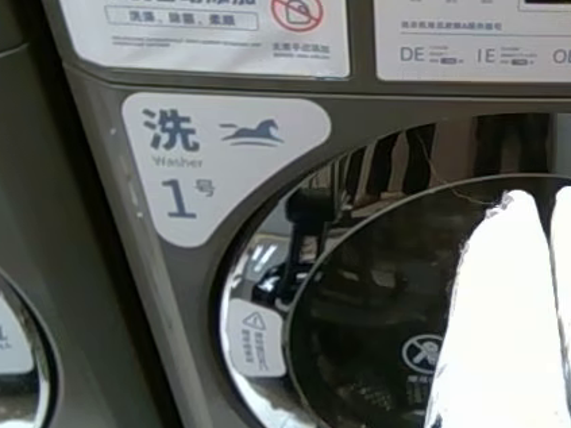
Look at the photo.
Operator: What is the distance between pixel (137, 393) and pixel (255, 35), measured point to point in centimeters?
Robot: 49.3
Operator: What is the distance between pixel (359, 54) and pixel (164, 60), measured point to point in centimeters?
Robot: 13.3
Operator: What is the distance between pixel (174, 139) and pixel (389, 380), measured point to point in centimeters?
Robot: 32.8
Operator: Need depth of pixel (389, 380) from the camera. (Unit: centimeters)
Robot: 85.3
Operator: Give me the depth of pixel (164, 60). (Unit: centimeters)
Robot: 63.5
